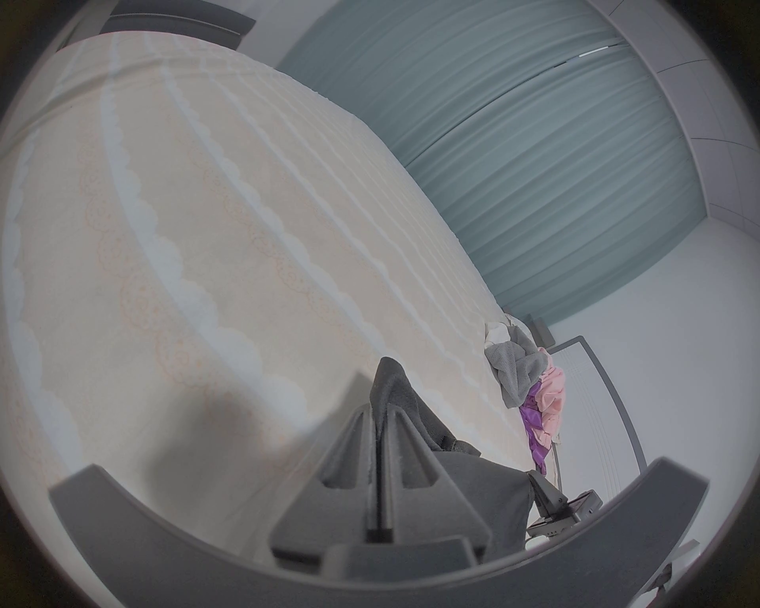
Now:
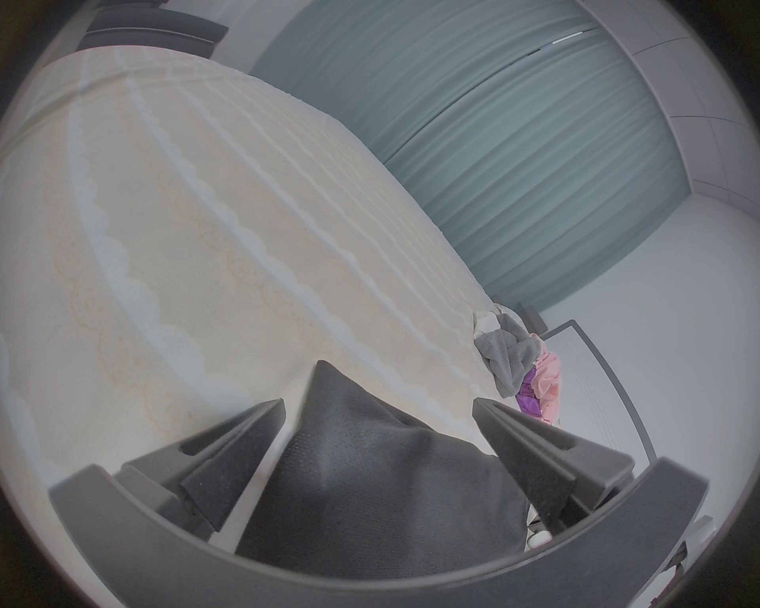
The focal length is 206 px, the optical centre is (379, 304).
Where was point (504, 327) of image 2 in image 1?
[513, 340]
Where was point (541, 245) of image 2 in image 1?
[554, 258]
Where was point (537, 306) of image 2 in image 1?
[547, 319]
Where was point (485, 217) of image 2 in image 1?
[501, 227]
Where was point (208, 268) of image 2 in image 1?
[260, 273]
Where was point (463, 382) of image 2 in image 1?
[474, 391]
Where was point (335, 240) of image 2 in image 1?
[367, 249]
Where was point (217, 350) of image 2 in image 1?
[273, 353]
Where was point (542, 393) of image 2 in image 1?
[545, 407]
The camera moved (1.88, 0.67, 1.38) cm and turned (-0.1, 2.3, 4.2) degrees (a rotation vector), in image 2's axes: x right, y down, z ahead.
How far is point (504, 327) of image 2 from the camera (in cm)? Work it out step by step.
Match in image 1: (513, 340)
Lens distortion: too large to triangulate
Depth ≈ 48.6 cm
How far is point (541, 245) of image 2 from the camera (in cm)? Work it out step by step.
Match in image 1: (554, 258)
Lens distortion: too large to triangulate
Depth ≈ 123.5 cm
